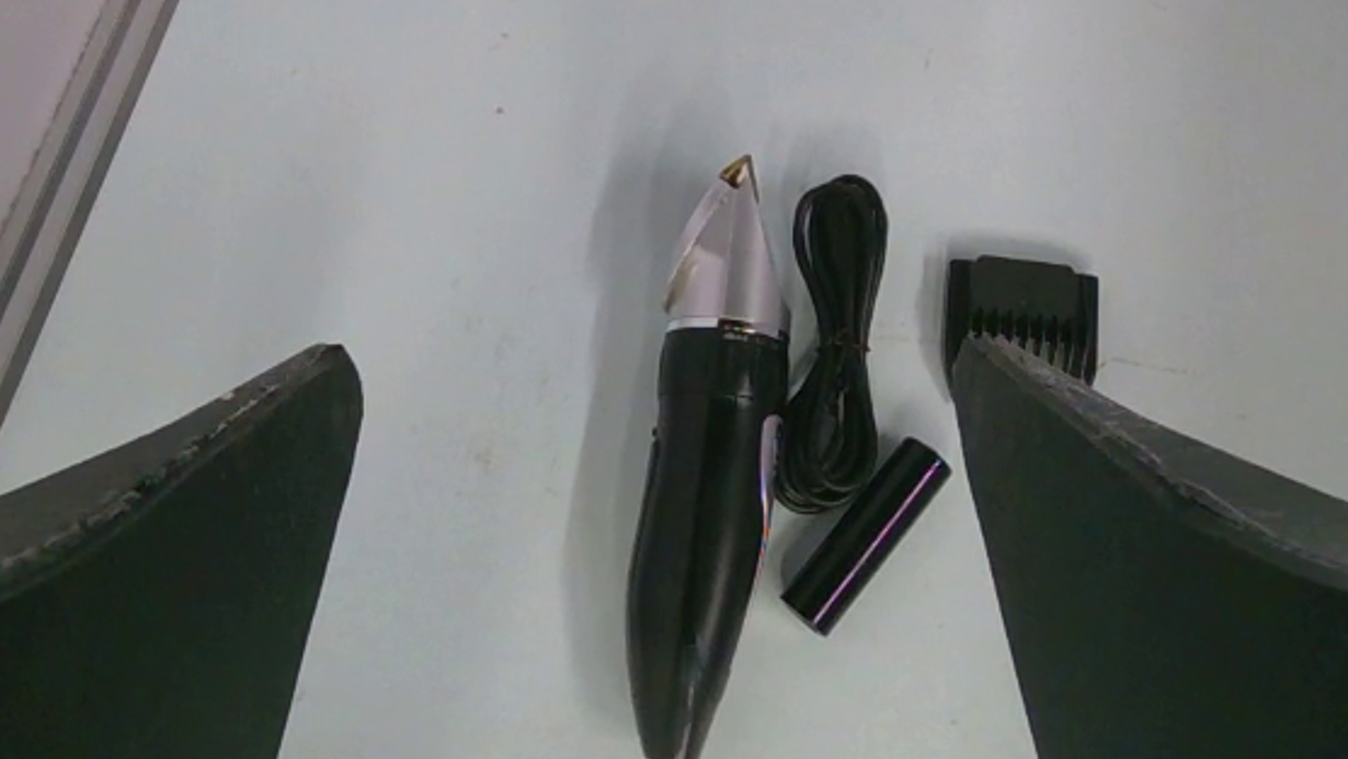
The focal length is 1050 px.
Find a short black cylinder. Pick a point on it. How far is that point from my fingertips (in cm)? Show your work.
Where the fingertips would meet: at (653, 373), depth ≈ 14.9 cm
Short black cylinder: at (888, 503), depth ≈ 32.0 cm
Ahead = object depth - fingertip depth = 32.0 - 14.9 = 17.1 cm
Right of the fingertips ≈ 7.0 cm
Down from the fingertips ≈ 6.2 cm
Straight-line distance = √(ahead² + right² + down²) = √(17.1² + 7.0² + 6.2²) = 19.5 cm
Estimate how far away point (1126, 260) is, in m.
0.358
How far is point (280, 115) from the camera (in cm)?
39.6
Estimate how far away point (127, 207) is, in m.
0.385
